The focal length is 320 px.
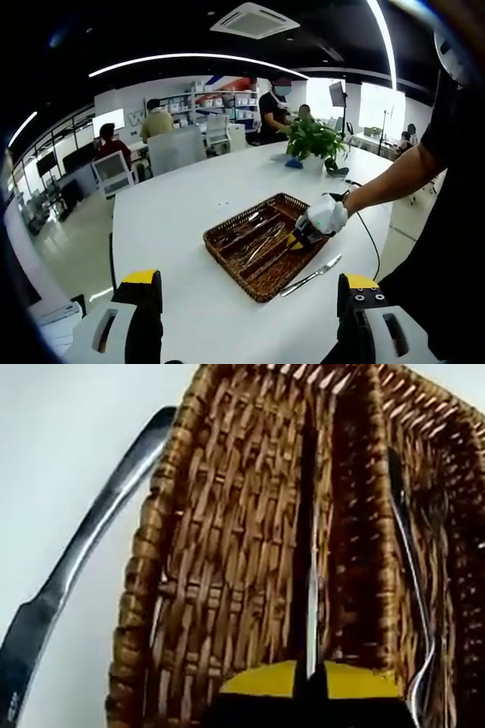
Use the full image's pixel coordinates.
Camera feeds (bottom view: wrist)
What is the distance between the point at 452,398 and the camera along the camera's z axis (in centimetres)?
16.7

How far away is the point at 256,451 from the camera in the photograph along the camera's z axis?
0.165 meters

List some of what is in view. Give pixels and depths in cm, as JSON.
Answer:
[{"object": "thin knife", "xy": [309, 544], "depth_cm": 15.3}]

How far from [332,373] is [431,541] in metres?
0.123

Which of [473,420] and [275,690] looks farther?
[473,420]

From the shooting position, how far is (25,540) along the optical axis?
12.5 centimetres

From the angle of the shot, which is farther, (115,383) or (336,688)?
(115,383)

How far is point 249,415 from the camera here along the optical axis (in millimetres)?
172

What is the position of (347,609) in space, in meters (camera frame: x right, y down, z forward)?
(0.043, 0.027, 0.128)

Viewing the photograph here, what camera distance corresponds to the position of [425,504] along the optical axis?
0.590 ft

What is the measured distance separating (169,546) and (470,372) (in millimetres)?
441

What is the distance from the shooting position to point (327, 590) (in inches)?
5.72

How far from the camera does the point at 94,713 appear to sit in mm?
111

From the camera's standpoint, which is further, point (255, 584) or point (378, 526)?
point (255, 584)

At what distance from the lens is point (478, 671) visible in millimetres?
129

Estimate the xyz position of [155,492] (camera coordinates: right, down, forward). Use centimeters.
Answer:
(-2.7, -1.6, 9.5)

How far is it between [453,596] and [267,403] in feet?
0.529

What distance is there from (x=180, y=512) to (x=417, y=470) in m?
0.157
